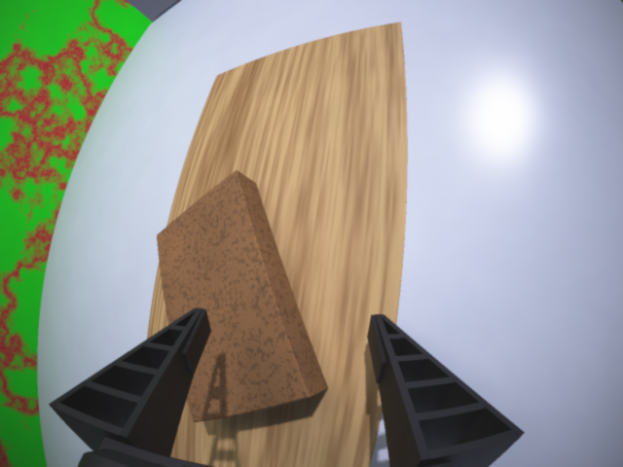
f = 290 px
| dist pixel (x=253, y=304) to the box at (x=239, y=304) | 1 centimetre |
| nearer to lens (pixel (x=253, y=304) / pixel (x=14, y=316)) | Pixel (x=253, y=304) |
| camera-nearest of pixel (x=45, y=173) and pixel (x=455, y=100) | Pixel (x=455, y=100) |
| pixel (x=14, y=316) distance from pixel (x=455, y=100) | 80 centimetres |
| pixel (x=32, y=116)/pixel (x=599, y=88) farther from lens | Pixel (x=32, y=116) |
| depth at the box at (x=239, y=304) | 15 centimetres |
| pixel (x=415, y=198) depth from viewpoint | 15 centimetres |
